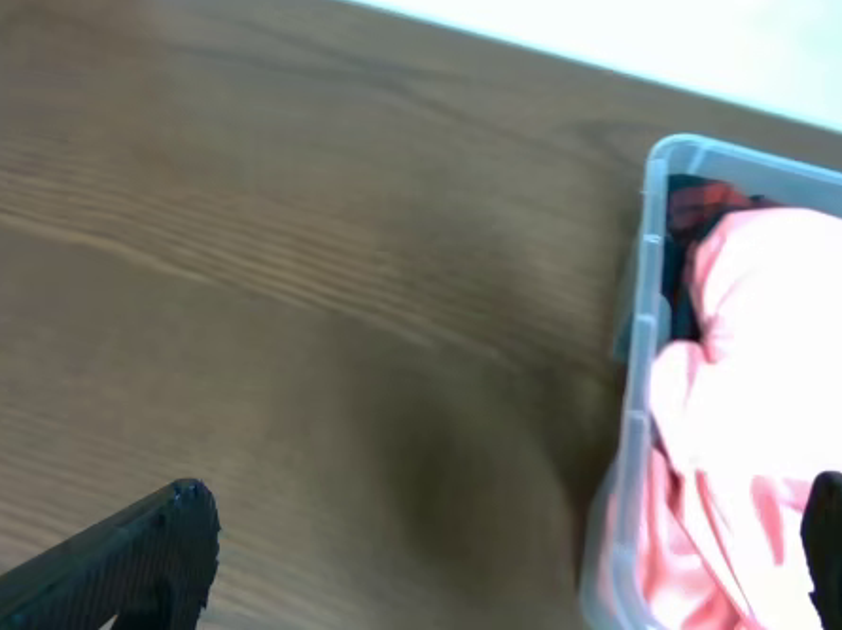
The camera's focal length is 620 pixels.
Input: Determine the axial distance between the fingertips and the coral-pink cloth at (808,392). Report lengths in cm. Number only.
Output: 16.3
Input: side-to-side offset of the coral-pink cloth from fingertips
Report lengths in cm. Number only. Use signs: + is right.
Output: 14.5
